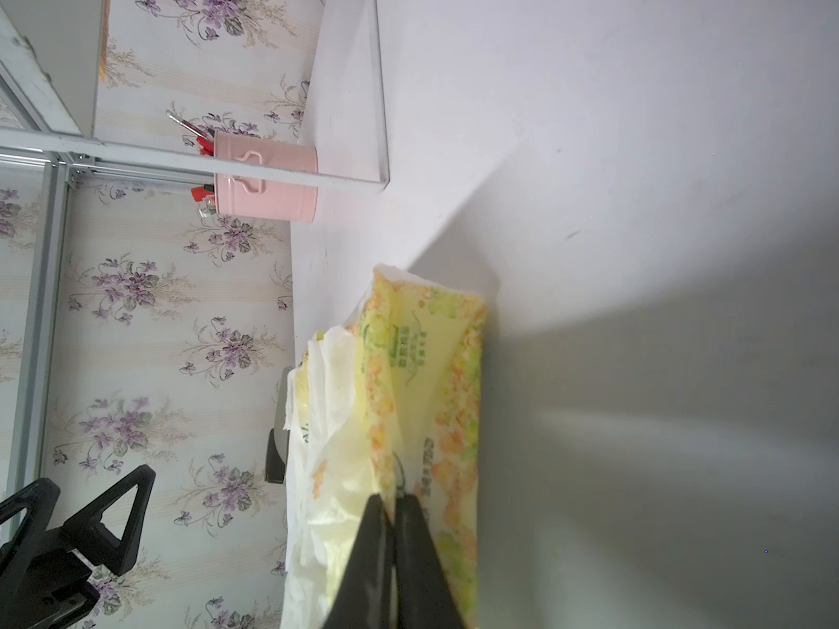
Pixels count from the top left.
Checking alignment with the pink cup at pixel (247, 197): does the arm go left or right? Left.
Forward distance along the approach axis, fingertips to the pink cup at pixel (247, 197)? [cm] 37.6 cm.
